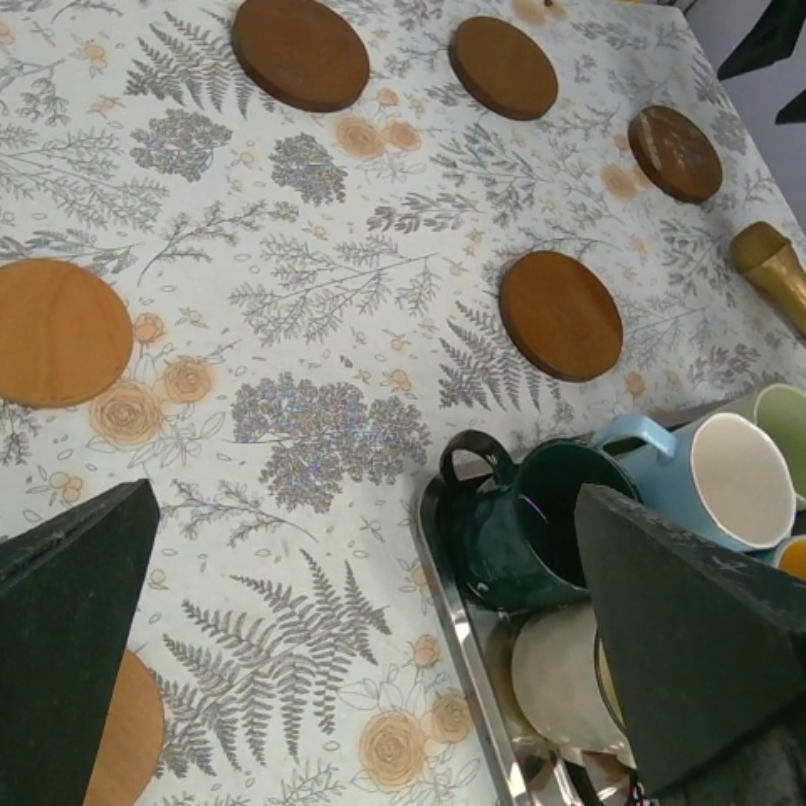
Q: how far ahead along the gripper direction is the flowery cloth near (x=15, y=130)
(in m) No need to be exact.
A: 0.33 m
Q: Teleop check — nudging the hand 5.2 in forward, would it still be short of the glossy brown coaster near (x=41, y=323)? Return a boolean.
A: True
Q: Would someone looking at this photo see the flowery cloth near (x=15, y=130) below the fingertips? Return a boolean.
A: False
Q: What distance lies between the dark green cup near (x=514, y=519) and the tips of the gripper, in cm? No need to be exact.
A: 25 cm
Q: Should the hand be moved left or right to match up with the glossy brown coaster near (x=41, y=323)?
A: Left
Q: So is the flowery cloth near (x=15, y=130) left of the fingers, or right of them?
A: Left
